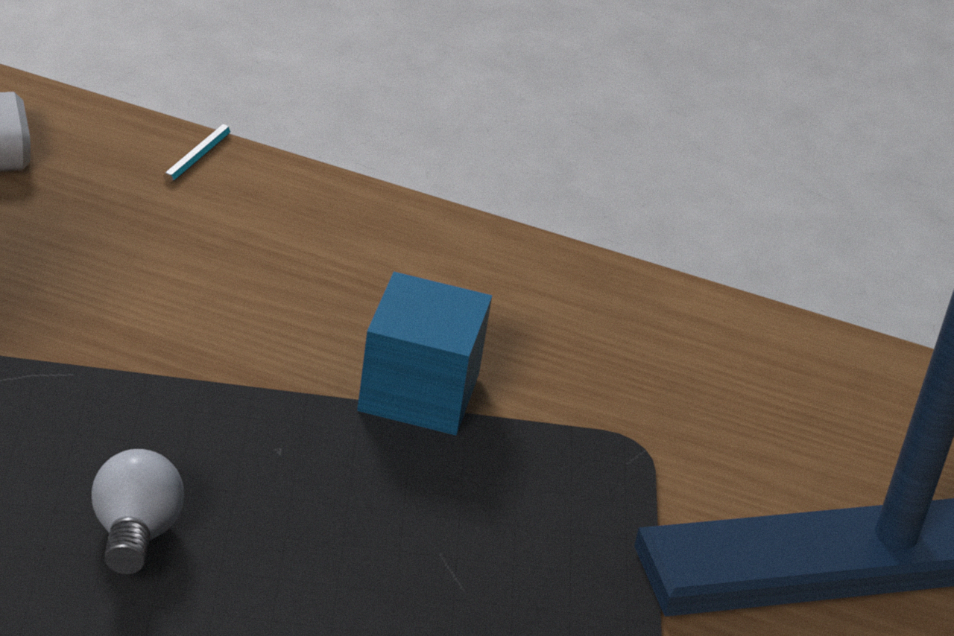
1. Judging by depth only, is the bulb at (x=136, y=504) nearer to the viewer than the point at (x=871, y=290)?
Yes
2. Judging by depth only, is the point at (x=782, y=136) nearer to the viewer than the cube at (x=423, y=353)?
No
3. Judging by depth only, is the point at (x=715, y=169) nearer to the viewer than the point at (x=292, y=312)?
No
